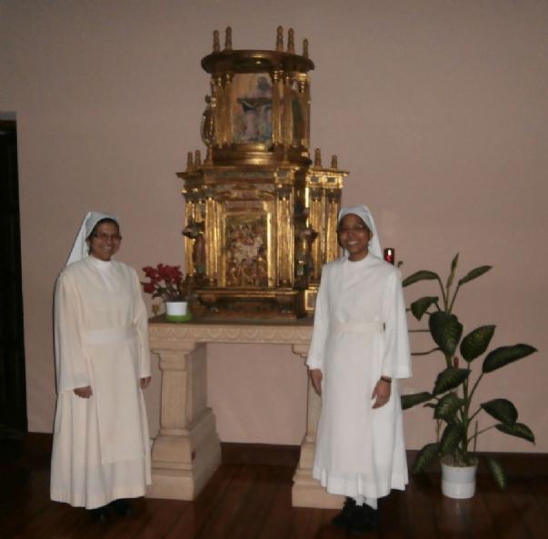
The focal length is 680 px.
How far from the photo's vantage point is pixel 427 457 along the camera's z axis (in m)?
4.10

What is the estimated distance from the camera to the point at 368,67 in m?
4.72

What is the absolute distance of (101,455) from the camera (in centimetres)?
371

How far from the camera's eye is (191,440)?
427 centimetres

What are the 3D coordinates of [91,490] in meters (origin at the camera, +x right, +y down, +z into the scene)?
(-0.99, 1.20, 3.69)

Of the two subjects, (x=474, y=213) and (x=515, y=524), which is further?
(x=474, y=213)

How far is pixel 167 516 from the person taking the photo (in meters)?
3.88

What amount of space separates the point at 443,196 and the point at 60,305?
263cm

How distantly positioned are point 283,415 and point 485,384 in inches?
57.0

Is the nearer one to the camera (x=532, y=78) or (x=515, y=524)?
(x=515, y=524)

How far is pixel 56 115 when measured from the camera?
497cm

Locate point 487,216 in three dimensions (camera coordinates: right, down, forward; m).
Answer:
(1.47, -0.36, 4.67)

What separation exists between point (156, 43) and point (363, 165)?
1727mm

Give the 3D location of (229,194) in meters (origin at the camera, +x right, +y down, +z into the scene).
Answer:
(-0.28, -0.48, 4.30)

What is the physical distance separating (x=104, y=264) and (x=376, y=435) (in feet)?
5.73

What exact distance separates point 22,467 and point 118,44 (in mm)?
3106

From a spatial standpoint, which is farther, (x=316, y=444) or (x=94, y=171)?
(x=94, y=171)

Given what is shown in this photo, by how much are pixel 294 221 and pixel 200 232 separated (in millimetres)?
614

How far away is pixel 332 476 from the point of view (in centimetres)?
356

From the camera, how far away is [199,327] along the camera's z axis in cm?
412

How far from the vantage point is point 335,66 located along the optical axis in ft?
15.6
